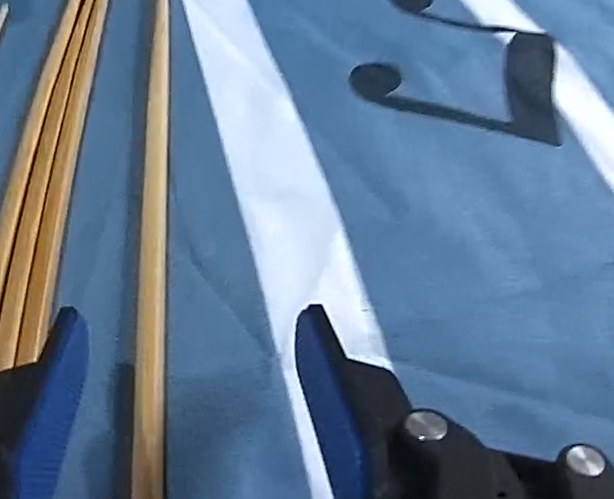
Depth estimate for the single chopstick @ (153,321), please.
Options: 22.6 centimetres | 9.6 centimetres | 34.7 centimetres | 14.7 centimetres
14.7 centimetres
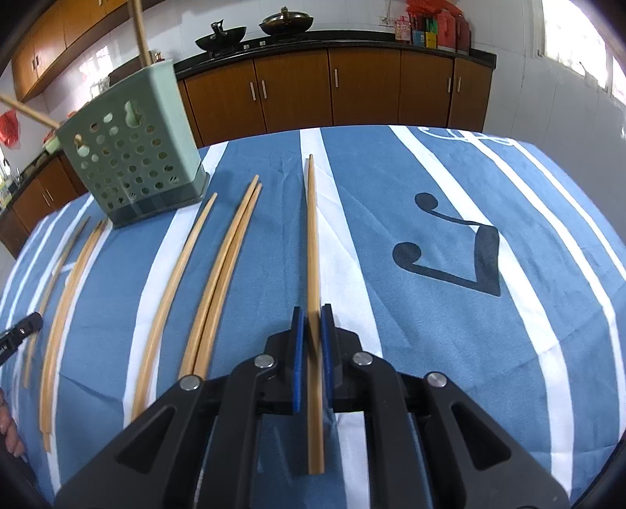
Depth estimate for the point at (333,250), please.
Options: 10.8 centimetres | 16.3 centimetres
16.3 centimetres
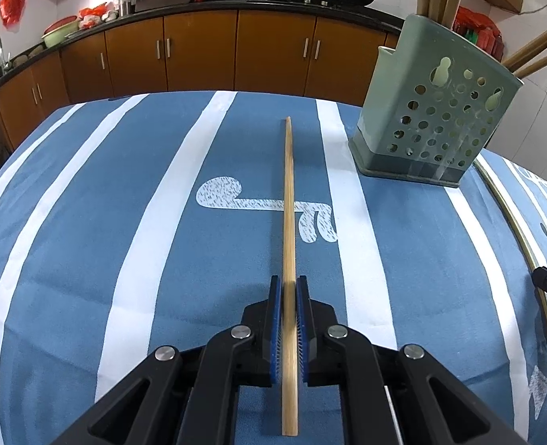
Depth estimate for the point at (311,411), please.
Options: 9.0 centimetres | 4.1 centimetres | 19.8 centimetres | 1.9 centimetres
9.0 centimetres
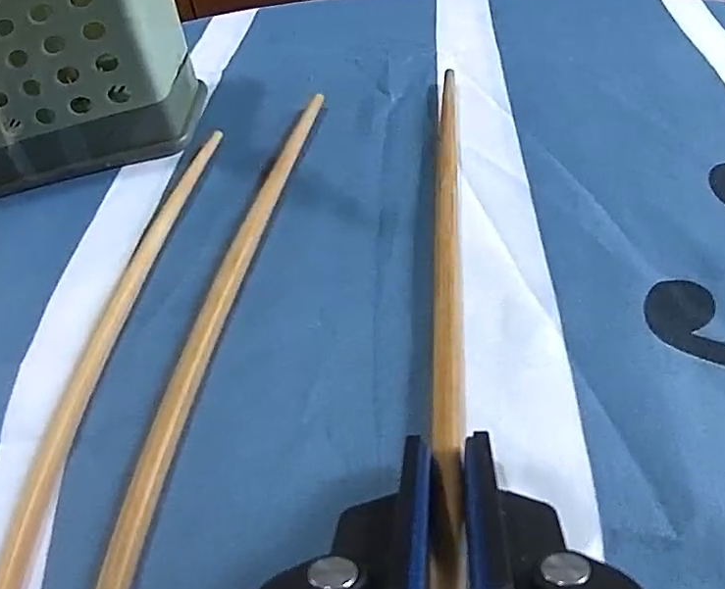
Depth estimate for the holder @ (28,44), please.
Options: 27.0 centimetres | 13.7 centimetres | 19.2 centimetres
19.2 centimetres
